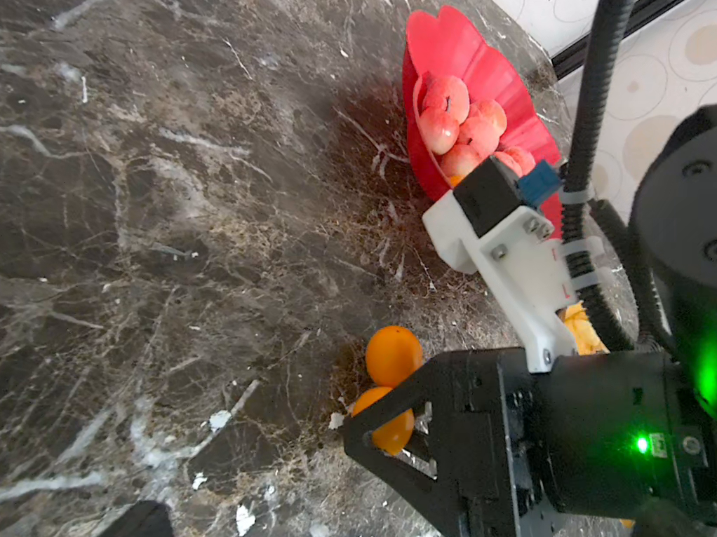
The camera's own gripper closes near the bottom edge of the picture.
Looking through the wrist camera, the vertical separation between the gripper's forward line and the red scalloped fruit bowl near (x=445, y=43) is 5.8 cm up.
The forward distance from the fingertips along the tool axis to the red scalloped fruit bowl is 38.7 cm.
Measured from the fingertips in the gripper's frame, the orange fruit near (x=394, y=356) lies 0.3 cm to the left, 7.2 cm down and 14.3 cm forward.
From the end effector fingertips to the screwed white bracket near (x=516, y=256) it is 13.8 cm.
